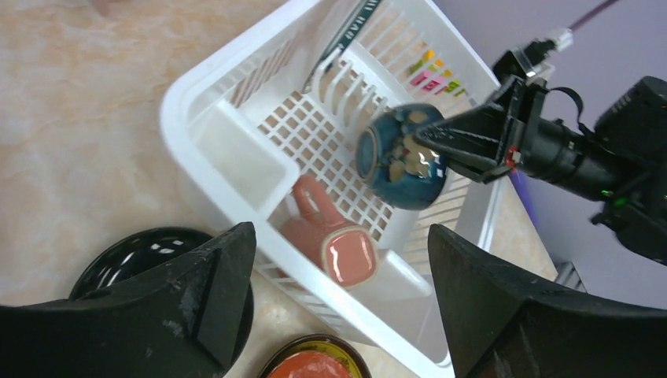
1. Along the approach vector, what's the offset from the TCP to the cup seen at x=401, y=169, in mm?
159 mm
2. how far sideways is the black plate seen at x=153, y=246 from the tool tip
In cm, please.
Left 16.8 cm
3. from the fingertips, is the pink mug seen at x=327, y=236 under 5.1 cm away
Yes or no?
No
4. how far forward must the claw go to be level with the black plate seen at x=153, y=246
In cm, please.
7.6 cm
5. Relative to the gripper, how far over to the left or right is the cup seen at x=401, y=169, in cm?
Right 6.3 cm
